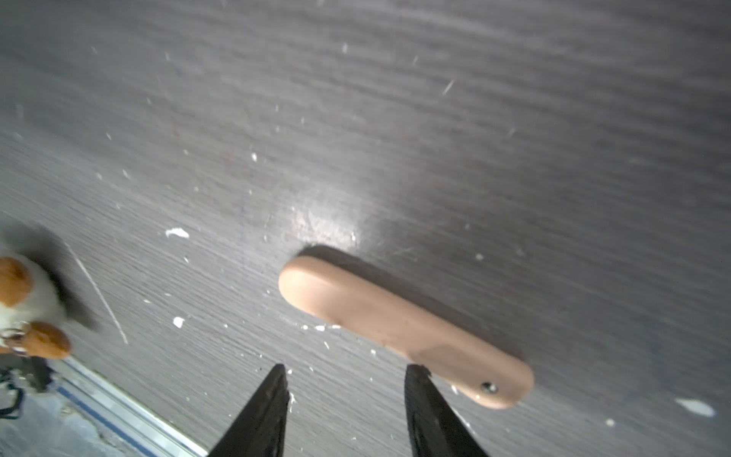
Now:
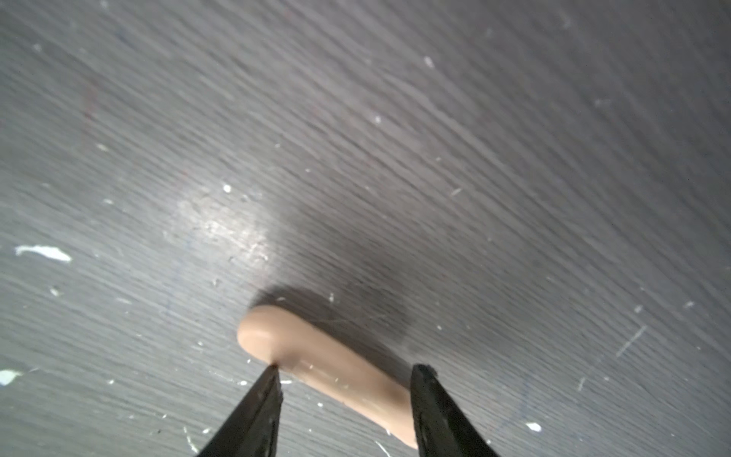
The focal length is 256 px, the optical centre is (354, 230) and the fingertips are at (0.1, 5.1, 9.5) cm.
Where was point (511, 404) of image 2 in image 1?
[633, 365]
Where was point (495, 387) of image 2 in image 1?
[593, 337]
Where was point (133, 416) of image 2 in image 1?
[243, 354]
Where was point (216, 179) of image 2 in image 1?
[246, 151]
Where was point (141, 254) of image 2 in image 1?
[219, 223]
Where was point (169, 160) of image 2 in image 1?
[218, 147]
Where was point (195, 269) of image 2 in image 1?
[251, 228]
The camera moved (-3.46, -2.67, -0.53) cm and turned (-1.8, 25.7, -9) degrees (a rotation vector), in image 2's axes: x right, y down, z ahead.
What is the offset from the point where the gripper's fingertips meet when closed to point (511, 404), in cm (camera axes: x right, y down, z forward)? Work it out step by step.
Same point in image 1: (633, 365)
Lens distortion: small
With the camera's turn undone = (633, 365) rotated by (1.8, -25.7, 9) degrees = (439, 344)
Parallax in x = 439 - 511 = -72 px
Pixels from centre = 439 - 354 = 85 px
Depth = (focal length × move right - pixels from centre × move ahead) / parallax = (256 × (-3.46) - 85 × (-0.53)) / (-72) = (-885.76 - (-45.05)) / (-72) = -840.71 / (-72) = 11.7 cm
Right of the camera ≈ 7.2 cm
Down from the camera ≈ 7.4 cm
From the fingertips = (right, down, depth) - fingertips = (7.2, 7.4, 11.7) - (0.1, 5.1, 9.5) = (7.1, 2.3, 2.2) cm
Is that point where the fingertips would close? no
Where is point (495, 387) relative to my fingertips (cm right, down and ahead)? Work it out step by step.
Same point in image 1: (593, 337)
Lens distortion: small
With the camera's turn undone = (593, 337) rotated by (1.8, -25.7, 9) degrees = (420, 325)
Parallax in x = 420 - 495 = -75 px
Pixels from centre = 420 - 354 = 66 px
Depth = (focal length × move right - pixels from centre × move ahead) / parallax = (256 × (-3.46) - 66 × (-0.53)) / (-75) = (-885.76 - (-34.98)) / (-75) = -850.78 / (-75) = 11.3 cm
Right of the camera ≈ 6.3 cm
Down from the camera ≈ 6.5 cm
From the fingertips = (right, down, depth) - fingertips = (6.3, 6.5, 11.3) - (0.1, 5.1, 9.5) = (6.2, 1.4, 1.8) cm
Is that point where the fingertips would close? no
